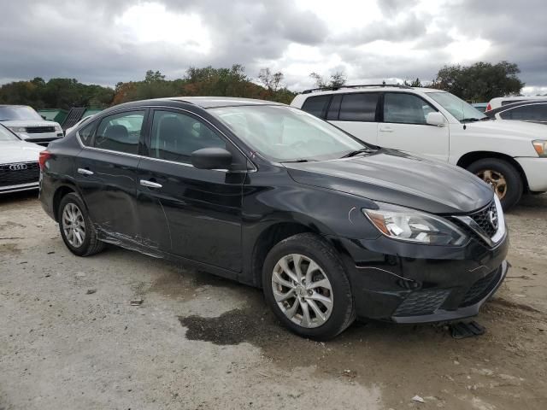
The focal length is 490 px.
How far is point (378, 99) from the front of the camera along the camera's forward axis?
304 inches

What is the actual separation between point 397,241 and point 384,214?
0.58ft

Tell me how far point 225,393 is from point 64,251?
130 inches

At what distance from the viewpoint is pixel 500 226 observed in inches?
130

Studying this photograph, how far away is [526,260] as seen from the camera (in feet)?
15.5

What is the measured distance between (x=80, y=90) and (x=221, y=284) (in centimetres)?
6094

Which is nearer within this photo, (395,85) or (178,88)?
(395,85)

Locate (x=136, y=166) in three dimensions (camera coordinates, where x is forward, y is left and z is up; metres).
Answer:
(4.14, 1.16, 0.33)

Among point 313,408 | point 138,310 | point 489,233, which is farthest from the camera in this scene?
point 138,310

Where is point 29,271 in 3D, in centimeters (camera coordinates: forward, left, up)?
(469, 235, -64)

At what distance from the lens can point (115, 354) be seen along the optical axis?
3113mm

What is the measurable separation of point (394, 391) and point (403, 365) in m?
0.29

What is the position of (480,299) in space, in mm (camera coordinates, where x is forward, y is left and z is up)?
(3004, -1276, -581)

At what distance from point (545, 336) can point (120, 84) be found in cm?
5868

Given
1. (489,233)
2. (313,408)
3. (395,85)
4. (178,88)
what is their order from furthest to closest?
(178,88), (395,85), (489,233), (313,408)

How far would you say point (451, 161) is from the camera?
691 centimetres

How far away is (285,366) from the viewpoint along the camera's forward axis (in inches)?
115

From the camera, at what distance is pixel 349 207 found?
293 centimetres

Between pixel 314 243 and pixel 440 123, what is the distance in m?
4.58

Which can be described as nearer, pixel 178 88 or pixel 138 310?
pixel 138 310

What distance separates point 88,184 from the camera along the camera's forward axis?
4.64 m

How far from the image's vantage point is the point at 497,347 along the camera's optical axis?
10.1ft
